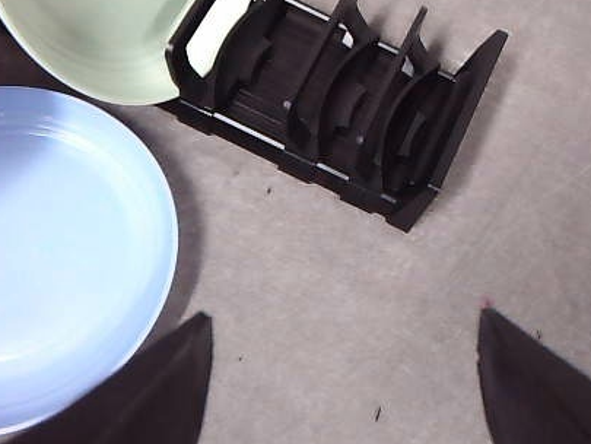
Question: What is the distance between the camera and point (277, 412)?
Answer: 39.2 cm.

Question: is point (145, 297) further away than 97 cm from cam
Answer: No.

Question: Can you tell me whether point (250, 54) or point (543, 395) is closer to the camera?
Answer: Point (543, 395).

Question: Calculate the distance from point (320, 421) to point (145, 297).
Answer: 12.4 cm.

